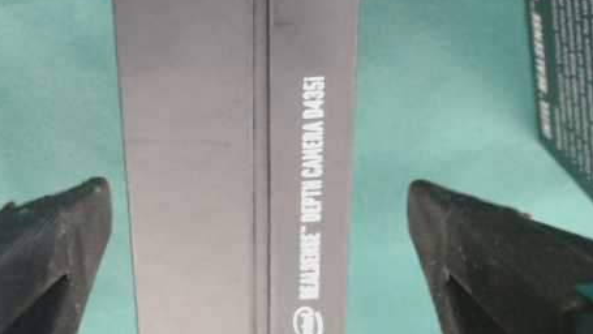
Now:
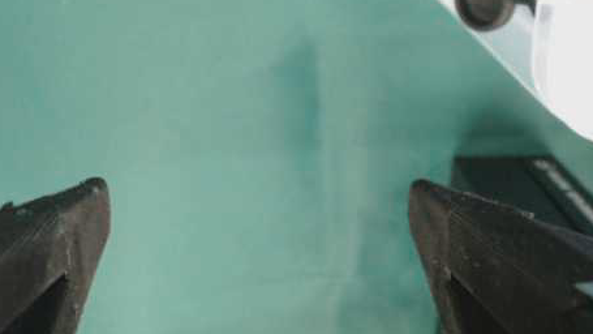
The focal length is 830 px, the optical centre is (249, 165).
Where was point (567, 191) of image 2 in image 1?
out of view
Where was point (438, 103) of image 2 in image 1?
out of view
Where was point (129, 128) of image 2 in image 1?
out of view
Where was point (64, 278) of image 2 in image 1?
on the gripper
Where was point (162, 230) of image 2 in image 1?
out of view
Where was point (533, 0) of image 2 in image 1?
out of view
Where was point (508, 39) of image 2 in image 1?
out of view
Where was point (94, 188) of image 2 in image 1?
on the gripper
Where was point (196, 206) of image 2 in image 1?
out of view
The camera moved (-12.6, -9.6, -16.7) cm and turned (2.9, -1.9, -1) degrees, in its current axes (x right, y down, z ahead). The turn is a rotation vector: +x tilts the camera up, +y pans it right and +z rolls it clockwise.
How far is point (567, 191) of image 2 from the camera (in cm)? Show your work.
Match in image 1: out of view, so can't triangulate
Depth ≈ 37.7 cm
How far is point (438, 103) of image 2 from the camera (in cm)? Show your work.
Match in image 1: out of view, so can't triangulate
Depth ≈ 40.1 cm
